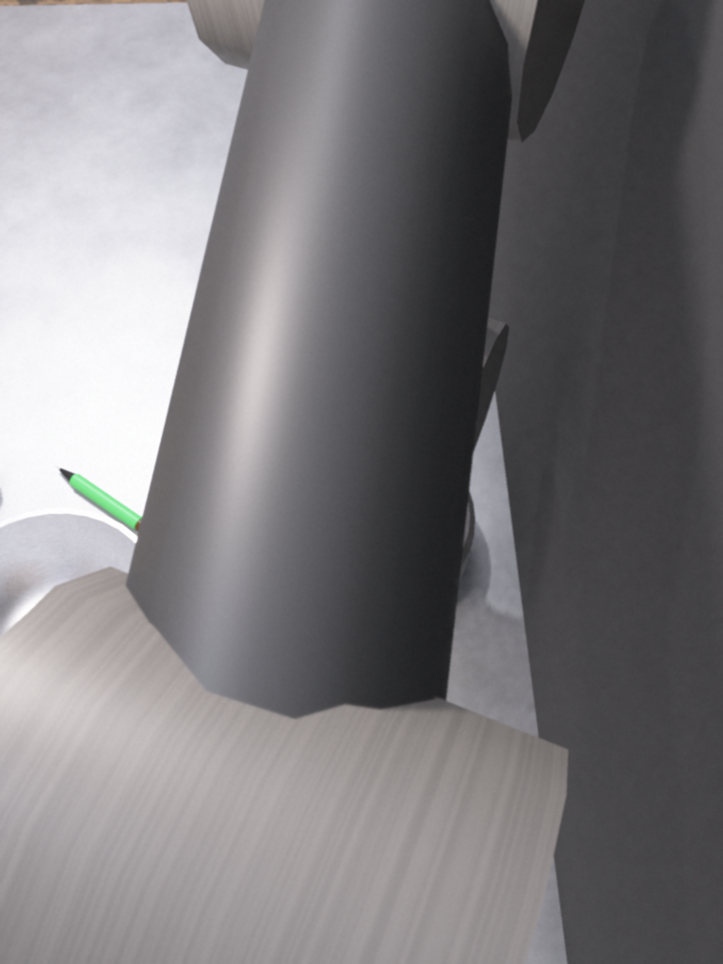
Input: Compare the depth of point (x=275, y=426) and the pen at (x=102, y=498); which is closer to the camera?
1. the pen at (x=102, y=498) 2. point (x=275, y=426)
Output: 2. point (x=275, y=426)
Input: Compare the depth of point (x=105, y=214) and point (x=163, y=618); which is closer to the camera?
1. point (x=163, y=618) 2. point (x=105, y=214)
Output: 1. point (x=163, y=618)
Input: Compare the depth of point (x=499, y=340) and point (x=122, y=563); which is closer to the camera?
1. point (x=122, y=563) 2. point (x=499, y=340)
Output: 2. point (x=499, y=340)
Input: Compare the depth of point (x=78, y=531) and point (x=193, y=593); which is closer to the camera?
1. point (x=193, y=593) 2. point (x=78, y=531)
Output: 1. point (x=193, y=593)
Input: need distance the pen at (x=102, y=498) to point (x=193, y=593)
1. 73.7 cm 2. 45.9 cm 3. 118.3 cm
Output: 2. 45.9 cm
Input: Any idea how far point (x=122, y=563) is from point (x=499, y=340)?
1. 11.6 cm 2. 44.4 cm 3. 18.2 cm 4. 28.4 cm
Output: 4. 28.4 cm
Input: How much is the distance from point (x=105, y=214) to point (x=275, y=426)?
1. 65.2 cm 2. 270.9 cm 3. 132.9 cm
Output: 1. 65.2 cm
